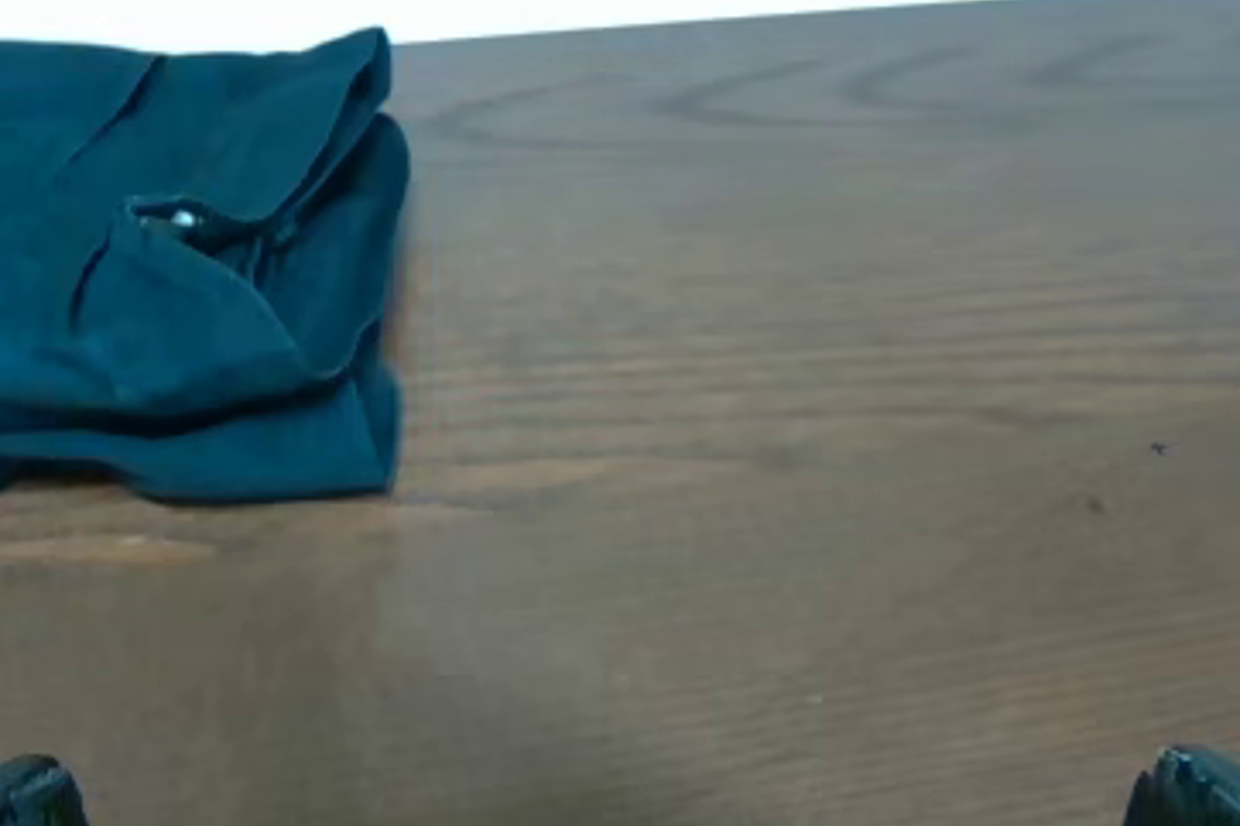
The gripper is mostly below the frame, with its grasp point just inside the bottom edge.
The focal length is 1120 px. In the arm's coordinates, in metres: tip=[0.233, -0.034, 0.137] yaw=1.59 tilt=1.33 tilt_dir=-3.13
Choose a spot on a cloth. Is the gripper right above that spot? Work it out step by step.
Cloth: at (29, 258)
Going straight down, the gripper lands: below the picture
Gap right in the picture: about -0.176 m
Gap up in the picture: about 0.242 m
Picture right, in the arm's axes = (cos(yaw), sin(yaw)) = (cos(1.59), sin(1.59)) = (-0.019, 1.000)
Picture up, in the arm's axes = (-sin(yaw), cos(yaw)) = (-1.000, -0.019)
Move = gap right * picture right + gap up * picture up = -0.176 * (-0.019, 1.000) + 0.242 * (-1.000, -0.019) = (-0.239, -0.181) m
Target = tip + move = (0.233, -0.034) + (-0.239, -0.181) = (-0.006, -0.215) m
Length of the move = sqrt((-0.239)^2 + (-0.181)^2) = 0.300 m
Lined up (within 0.02 m)? 0.300 >= 0.02, so no
